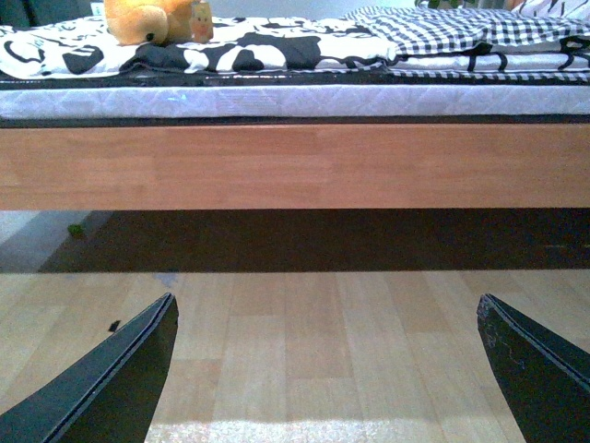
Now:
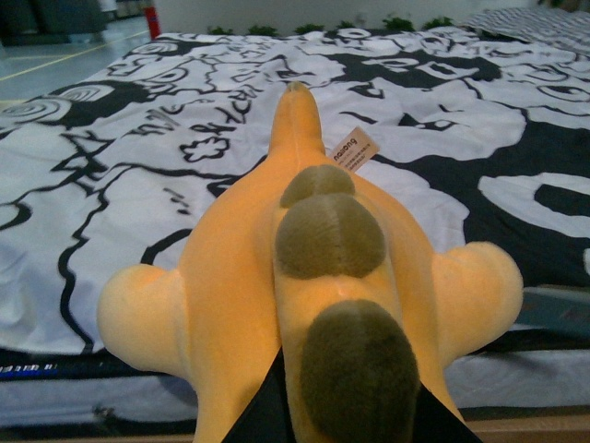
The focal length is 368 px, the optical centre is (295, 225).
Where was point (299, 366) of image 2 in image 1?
on the gripper
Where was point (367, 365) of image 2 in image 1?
on the gripper
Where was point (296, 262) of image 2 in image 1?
moved
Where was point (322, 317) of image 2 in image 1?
moved
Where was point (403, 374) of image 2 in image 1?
on the gripper
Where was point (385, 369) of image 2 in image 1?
on the gripper
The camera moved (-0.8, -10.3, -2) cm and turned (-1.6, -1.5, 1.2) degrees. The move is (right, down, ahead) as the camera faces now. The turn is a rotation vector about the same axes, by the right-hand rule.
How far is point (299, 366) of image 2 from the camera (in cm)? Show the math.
Same point in image 1: it moves with the camera, so can't triangulate
Estimated depth ≈ 6.6 cm
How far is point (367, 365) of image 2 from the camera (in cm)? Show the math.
Same point in image 1: it moves with the camera, so can't triangulate
Estimated depth ≈ 5.9 cm
